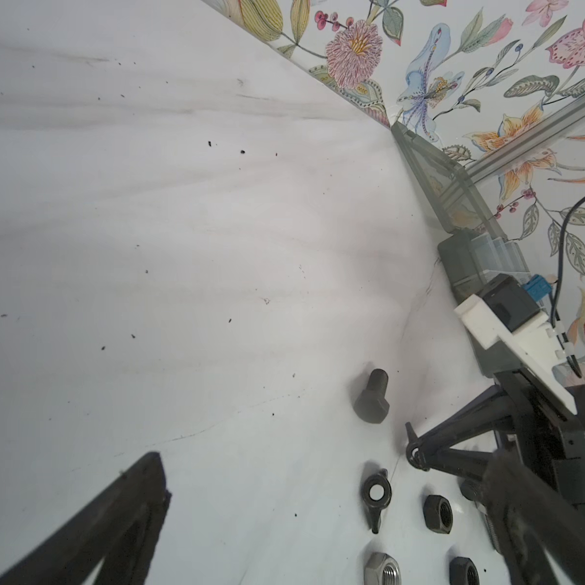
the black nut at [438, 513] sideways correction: 9.1 cm to the right
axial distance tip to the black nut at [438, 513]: 9.8 cm
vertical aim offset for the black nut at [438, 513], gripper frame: 18.6 cm down
